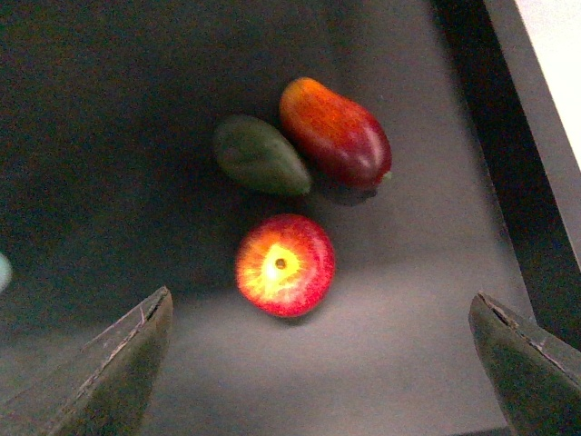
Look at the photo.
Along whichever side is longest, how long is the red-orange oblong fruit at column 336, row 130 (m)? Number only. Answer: 0.122
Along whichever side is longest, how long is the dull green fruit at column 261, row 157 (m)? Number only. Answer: 0.099
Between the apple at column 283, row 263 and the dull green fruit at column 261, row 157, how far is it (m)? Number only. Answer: 0.097
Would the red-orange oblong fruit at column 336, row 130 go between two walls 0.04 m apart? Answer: No
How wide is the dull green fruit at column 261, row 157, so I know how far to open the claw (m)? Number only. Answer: 0.055
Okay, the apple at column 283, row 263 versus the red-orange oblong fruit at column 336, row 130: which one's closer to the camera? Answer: apple
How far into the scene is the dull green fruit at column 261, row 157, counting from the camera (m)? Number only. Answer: 0.301
